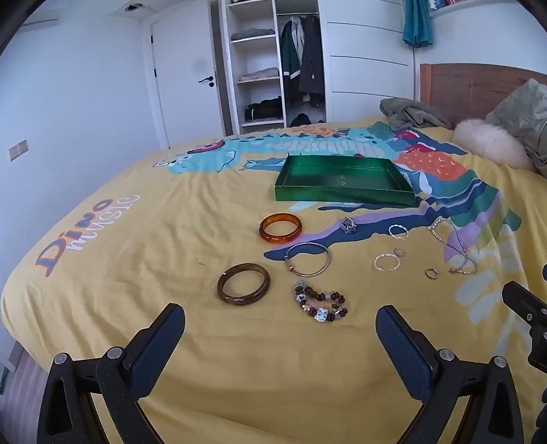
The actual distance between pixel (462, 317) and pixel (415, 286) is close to 3.3 in.
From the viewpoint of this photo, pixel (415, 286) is 9.8 in away.
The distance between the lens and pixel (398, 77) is 50.2 in.
